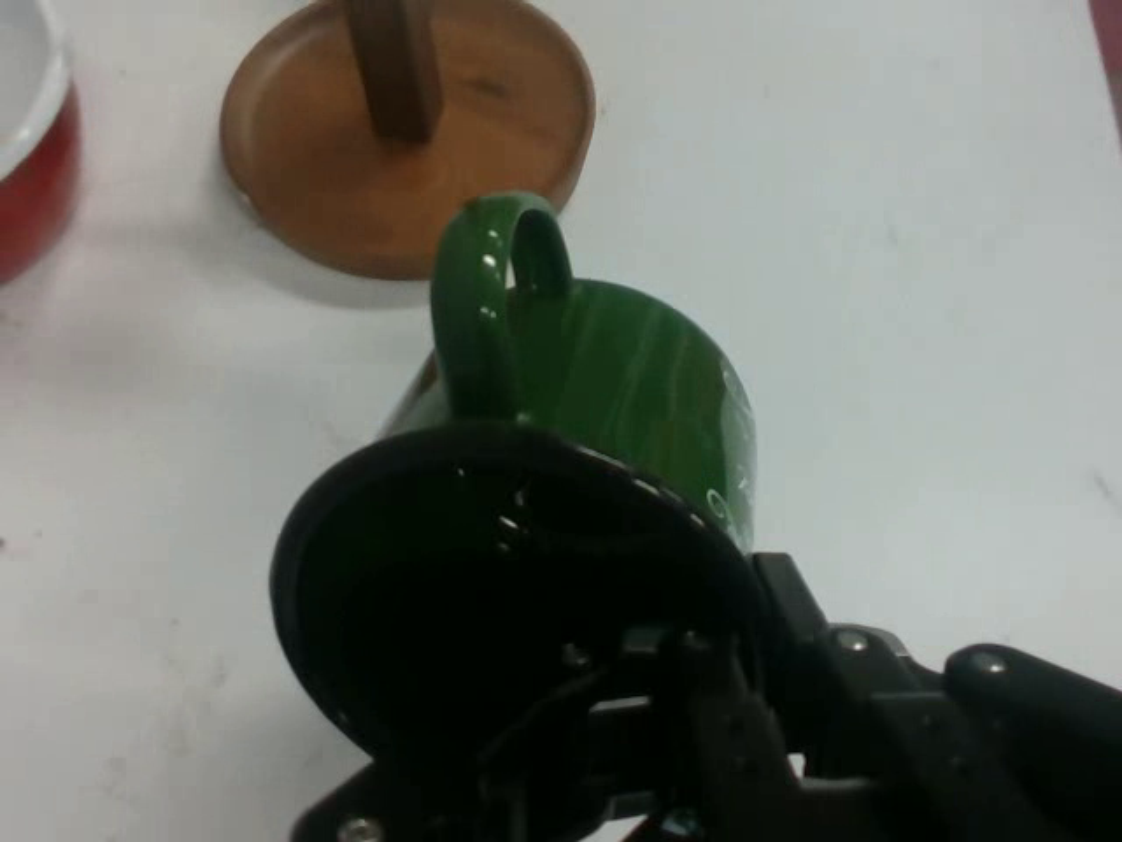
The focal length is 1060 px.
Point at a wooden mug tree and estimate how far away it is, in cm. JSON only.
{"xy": [376, 114], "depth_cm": 41.0}
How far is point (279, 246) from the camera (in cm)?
42.1
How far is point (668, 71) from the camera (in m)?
0.461
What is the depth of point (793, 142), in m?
0.440
